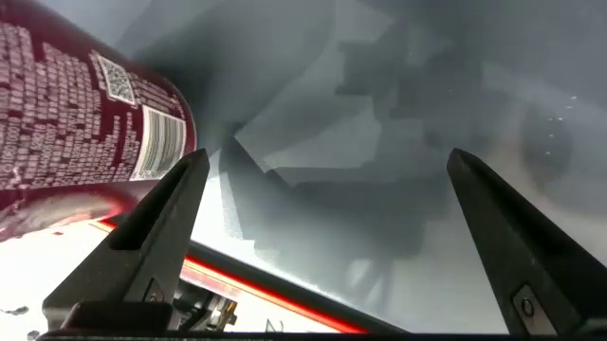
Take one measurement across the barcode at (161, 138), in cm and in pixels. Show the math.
Actual size ≈ 2.5 cm
Edges: (154, 179), (166, 114)
Size in the image = sqrt((166 - 154)^2 + (179 - 114)^2) = 66 px
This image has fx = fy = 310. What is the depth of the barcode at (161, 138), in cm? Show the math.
Distance from the camera = focal length * actual size / size in the image = 310 * 2.5 / 66 = 11.7 cm
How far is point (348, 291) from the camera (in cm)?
14.8
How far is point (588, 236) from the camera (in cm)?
15.1
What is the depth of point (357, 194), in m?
0.148
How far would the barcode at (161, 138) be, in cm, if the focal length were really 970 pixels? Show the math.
Distance from the camera = focal length * actual size / size in the image = 970 * 2.5 / 66 = 36.7 cm
